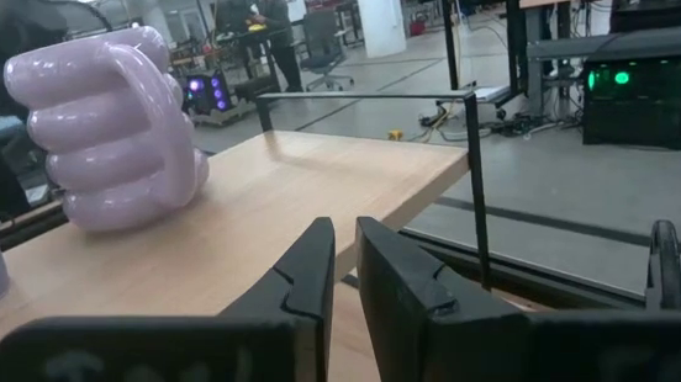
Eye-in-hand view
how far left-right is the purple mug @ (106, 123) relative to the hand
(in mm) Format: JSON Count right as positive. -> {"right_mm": -114}
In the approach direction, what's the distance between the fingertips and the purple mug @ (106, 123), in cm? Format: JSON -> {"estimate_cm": 10.5}
